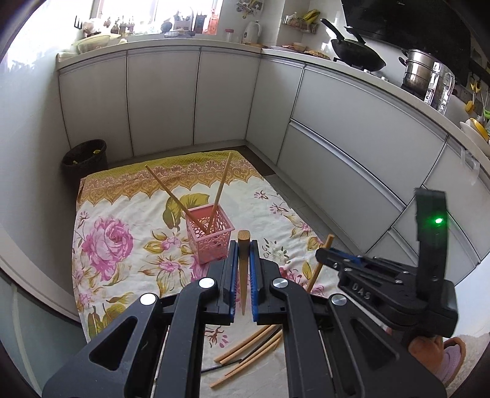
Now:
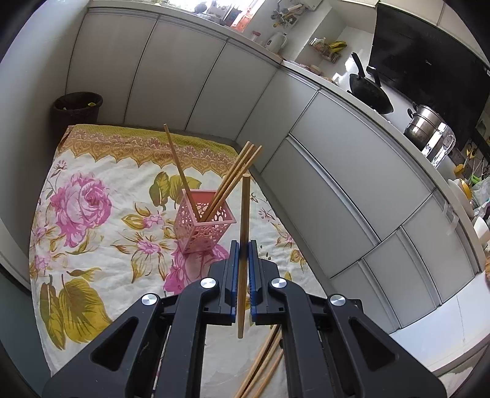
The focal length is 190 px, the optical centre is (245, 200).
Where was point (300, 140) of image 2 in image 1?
[303, 122]
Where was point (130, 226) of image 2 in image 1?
[151, 251]
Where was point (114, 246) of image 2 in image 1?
[141, 272]
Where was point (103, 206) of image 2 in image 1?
[126, 241]
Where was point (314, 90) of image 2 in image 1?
[300, 69]
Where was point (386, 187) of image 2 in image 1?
[398, 147]
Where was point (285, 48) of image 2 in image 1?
[263, 35]
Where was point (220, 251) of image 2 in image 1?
hidden
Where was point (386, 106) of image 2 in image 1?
[377, 61]
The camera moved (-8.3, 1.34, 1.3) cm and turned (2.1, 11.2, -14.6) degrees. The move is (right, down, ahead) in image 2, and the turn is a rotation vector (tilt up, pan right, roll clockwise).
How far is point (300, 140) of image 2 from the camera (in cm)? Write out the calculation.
Match in image 1: (303, 122)
Lens distortion: too large to triangulate
Depth by eye: about 92.3 cm
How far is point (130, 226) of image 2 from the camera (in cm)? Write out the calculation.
Match in image 1: (151, 251)
Lens distortion: too large to triangulate
Depth by eye: about 30.8 cm
